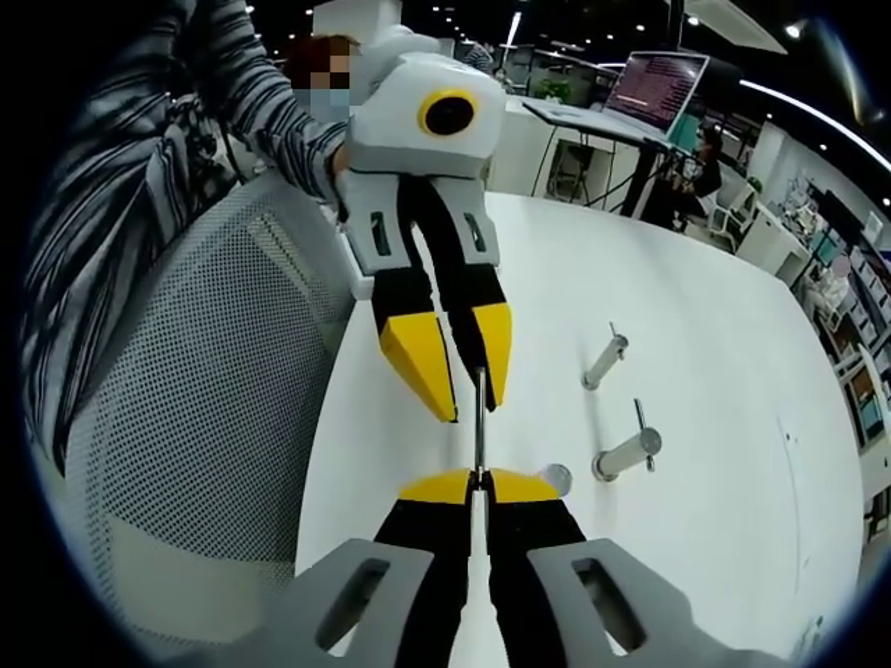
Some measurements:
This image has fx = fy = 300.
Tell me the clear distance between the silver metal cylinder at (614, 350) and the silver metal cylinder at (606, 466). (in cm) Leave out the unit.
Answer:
6.2
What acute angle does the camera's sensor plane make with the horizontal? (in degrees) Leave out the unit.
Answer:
39
